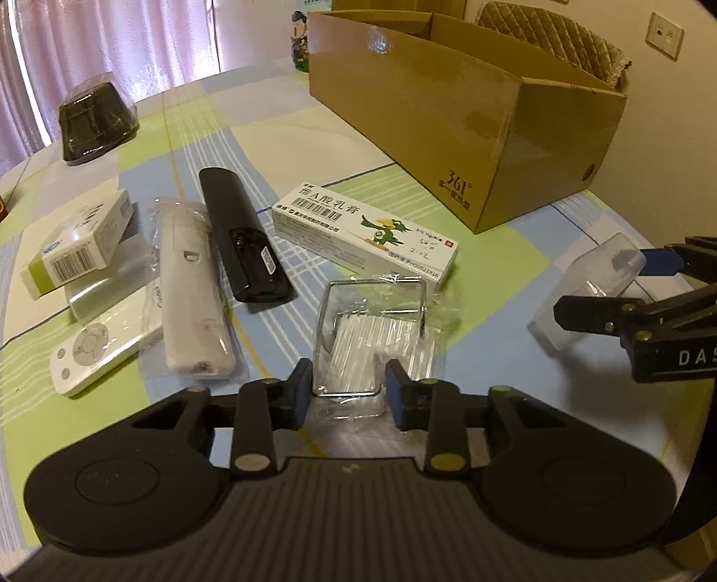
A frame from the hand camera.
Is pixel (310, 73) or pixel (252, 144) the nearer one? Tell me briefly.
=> I'd say pixel (252, 144).
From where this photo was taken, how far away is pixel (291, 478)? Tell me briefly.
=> Close to 5.5 centimetres.
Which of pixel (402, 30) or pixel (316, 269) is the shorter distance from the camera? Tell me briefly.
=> The closer one is pixel (316, 269).
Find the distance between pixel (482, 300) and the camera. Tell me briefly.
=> Around 20.9 centimetres.
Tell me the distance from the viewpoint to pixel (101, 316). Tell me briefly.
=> I'd say 17.4 centimetres.
